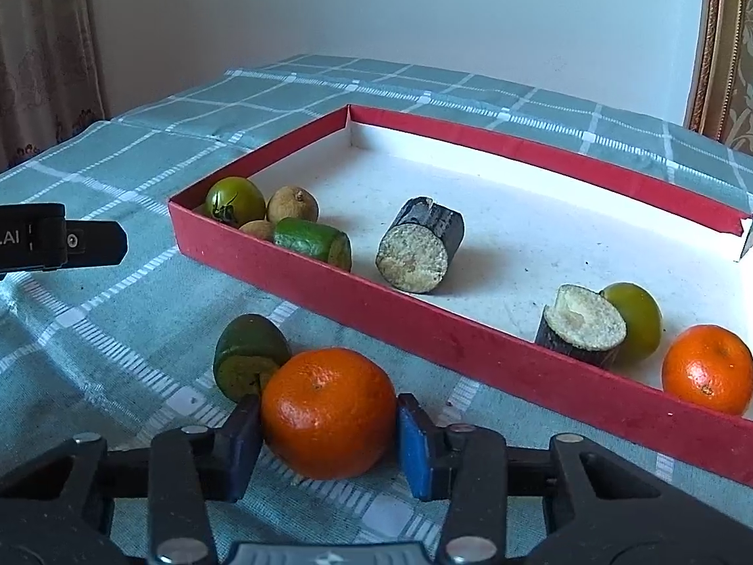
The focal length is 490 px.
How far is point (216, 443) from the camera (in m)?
0.10
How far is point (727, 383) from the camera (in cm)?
14.0
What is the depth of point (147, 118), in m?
0.49
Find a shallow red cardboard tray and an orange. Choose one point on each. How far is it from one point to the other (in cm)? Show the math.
Shallow red cardboard tray: pixel (736, 448), depth ≈ 12.7 cm
Orange: pixel (327, 409), depth ≈ 12.4 cm
Gap across the image ≈ 15.3 cm
Depth gap = 12.7 - 12.4 = 0.3 cm
Distance = √(gap across the image² + depth gap²) = √(15.3² + 0.3²) = 15.3 cm
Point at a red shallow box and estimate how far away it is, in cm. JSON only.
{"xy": [550, 216], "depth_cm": 28.9}
